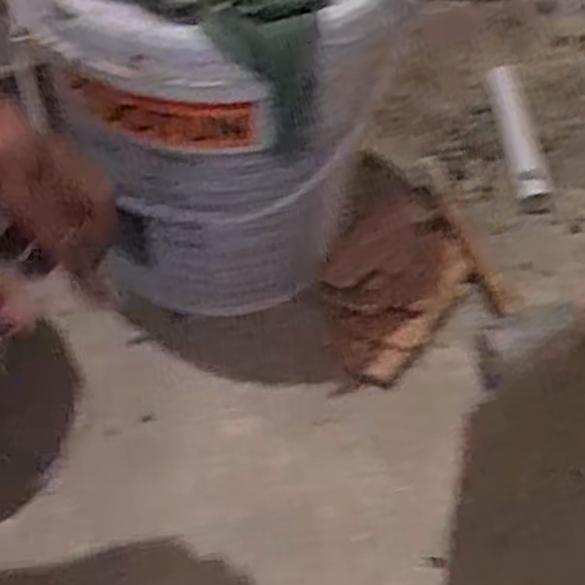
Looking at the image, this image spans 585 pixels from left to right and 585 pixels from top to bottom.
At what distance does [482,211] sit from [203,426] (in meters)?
0.402

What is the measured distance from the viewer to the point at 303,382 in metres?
0.772

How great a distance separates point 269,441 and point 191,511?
0.092 m

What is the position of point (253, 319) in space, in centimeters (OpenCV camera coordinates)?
(-3.9, 2.7, 82.3)

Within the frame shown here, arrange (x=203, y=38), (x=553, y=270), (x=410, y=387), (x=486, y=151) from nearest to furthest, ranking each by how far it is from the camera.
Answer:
(x=203, y=38)
(x=410, y=387)
(x=553, y=270)
(x=486, y=151)

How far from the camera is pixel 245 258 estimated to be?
2.472 ft

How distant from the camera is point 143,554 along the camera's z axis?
0.676 m

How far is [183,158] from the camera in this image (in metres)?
0.642

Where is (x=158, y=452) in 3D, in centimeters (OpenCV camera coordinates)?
(-12.0, 14.3, 72.9)

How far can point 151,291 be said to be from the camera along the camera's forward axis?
80.3 centimetres

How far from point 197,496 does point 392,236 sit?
34.0cm

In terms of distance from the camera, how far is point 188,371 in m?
0.780

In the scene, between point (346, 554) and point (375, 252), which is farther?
point (375, 252)

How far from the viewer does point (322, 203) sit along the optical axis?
26.98 inches

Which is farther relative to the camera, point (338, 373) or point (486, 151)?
point (486, 151)

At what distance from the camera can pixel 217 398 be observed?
29.89 inches

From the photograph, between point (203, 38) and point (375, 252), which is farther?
point (375, 252)

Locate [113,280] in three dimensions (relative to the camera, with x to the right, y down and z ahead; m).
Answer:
(-0.174, -0.012, 0.796)

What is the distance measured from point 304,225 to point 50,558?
351mm

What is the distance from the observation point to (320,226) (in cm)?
71.4

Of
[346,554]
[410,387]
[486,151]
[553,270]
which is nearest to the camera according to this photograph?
[346,554]

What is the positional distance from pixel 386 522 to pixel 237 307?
26.1 centimetres

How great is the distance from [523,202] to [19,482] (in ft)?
1.967
